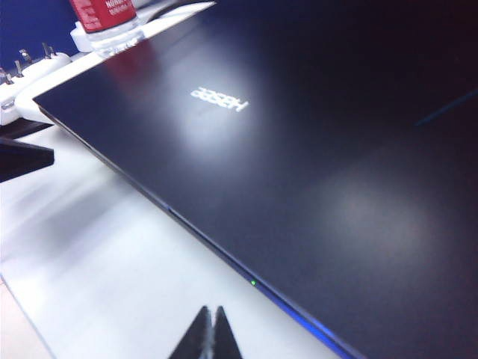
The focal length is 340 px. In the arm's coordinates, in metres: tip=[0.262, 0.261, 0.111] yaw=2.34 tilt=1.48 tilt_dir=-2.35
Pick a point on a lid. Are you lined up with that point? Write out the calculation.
Lid: at (314, 149)
Spot straight below the gripper: (227, 341)
Error right in the picture ≈ 0.040 m
Error up in the picture ≈ 0.088 m
Picture right, in the arm's axes = (cos(yaw), sin(yaw)) = (cos(2.34), sin(2.34)) = (-0.696, 0.718)
Picture up, in the arm's axes = (-sin(yaw), cos(yaw)) = (-0.718, -0.696)
Move = error right · picture right + error up · picture up = 0.040 · (-0.696, 0.718) + 0.088 · (-0.718, -0.696) = (-0.091, -0.033) m
Goal = tip + move = (0.262, 0.261) + (-0.091, -0.033) = (0.171, 0.228) m
Distance to move = √((-0.091)² + (-0.033)²) = 0.097 m
Lined up (within 0.02 m)? 0.097 ≥ 0.02, so no
